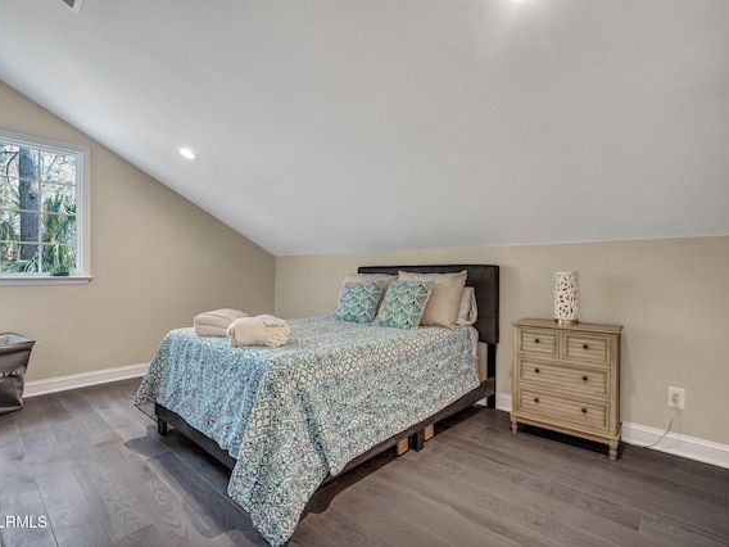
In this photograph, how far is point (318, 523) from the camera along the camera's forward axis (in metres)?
1.65

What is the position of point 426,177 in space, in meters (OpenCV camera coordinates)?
(0.42, -0.65, 2.62)

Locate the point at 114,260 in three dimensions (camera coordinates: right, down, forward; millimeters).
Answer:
(-2442, -132, 3686)

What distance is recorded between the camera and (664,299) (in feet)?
7.83

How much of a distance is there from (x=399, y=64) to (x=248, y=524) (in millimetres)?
2194

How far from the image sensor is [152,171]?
3.81m

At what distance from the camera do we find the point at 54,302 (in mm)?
3328

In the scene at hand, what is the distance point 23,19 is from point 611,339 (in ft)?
13.2

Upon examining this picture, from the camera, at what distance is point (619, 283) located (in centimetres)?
255

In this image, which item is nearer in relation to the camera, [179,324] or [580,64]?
[580,64]

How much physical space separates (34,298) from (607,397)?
439 centimetres

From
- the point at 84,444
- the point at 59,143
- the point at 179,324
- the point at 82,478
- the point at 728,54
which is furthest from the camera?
the point at 179,324

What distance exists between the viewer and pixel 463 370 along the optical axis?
2768 mm

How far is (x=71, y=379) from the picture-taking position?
3380mm

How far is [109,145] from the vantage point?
3559 mm

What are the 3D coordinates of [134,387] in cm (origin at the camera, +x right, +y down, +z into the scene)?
(-212, 105, 348)

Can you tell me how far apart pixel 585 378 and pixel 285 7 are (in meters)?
2.58

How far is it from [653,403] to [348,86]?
2636 millimetres

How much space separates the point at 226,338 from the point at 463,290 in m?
1.79

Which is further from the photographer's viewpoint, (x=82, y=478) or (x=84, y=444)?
(x=84, y=444)

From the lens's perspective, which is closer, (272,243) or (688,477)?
(688,477)

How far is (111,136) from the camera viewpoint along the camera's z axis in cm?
337

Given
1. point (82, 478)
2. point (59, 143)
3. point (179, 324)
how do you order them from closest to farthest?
1. point (82, 478)
2. point (59, 143)
3. point (179, 324)
